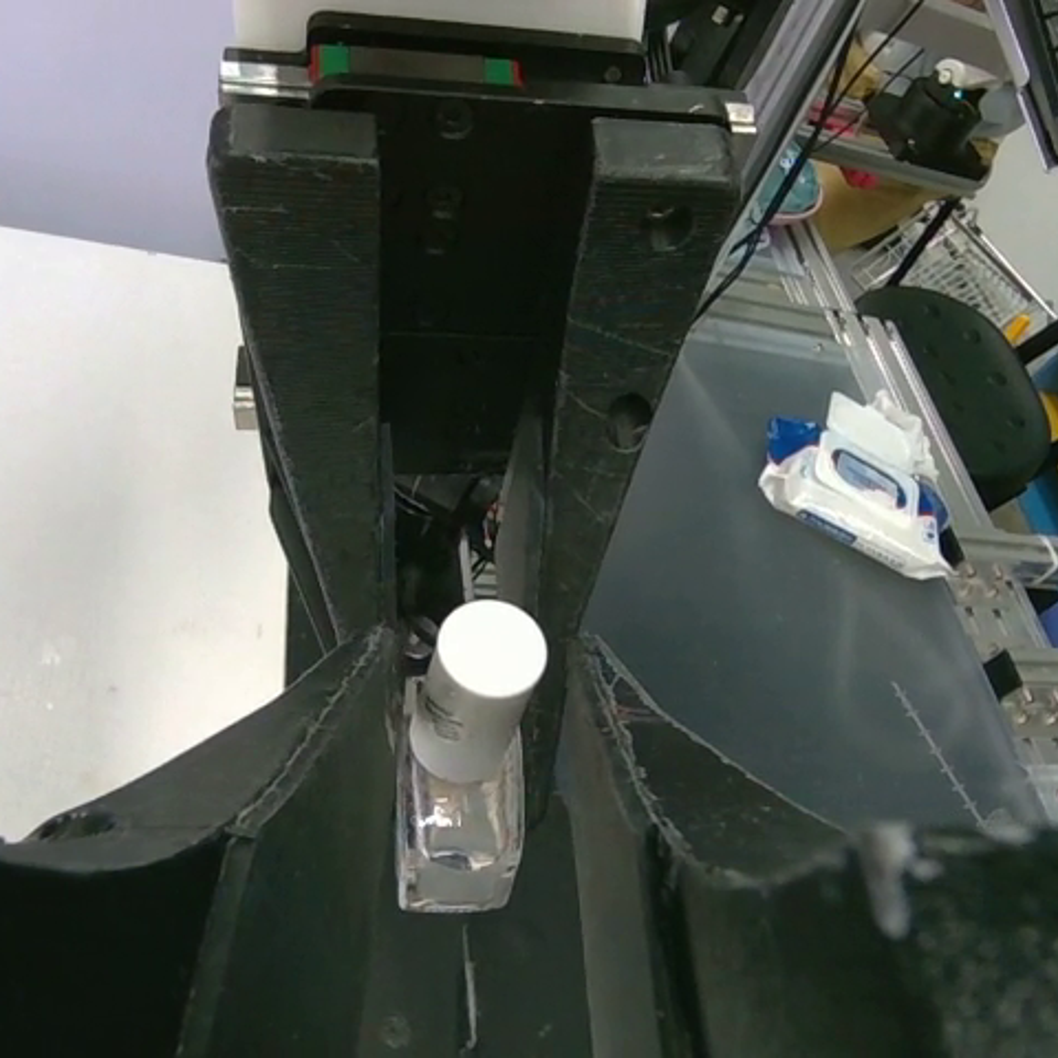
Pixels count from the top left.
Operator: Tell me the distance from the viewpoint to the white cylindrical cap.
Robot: Approximately 5 inches
